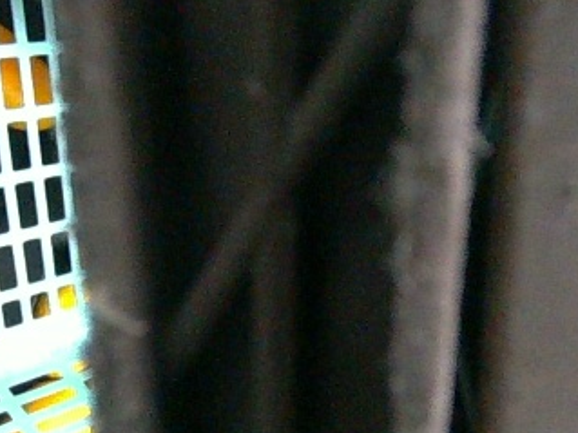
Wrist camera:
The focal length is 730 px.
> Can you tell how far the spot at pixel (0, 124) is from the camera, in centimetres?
29.8 cm.
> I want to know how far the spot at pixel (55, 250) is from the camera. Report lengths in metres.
The camera is 0.333 m from the spot at pixel (55, 250).
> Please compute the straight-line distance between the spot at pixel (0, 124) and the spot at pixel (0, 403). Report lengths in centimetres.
Just about 12.3 cm.
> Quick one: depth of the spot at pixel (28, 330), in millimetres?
Looks like 329 mm.
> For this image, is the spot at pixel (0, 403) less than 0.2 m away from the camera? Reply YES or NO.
NO
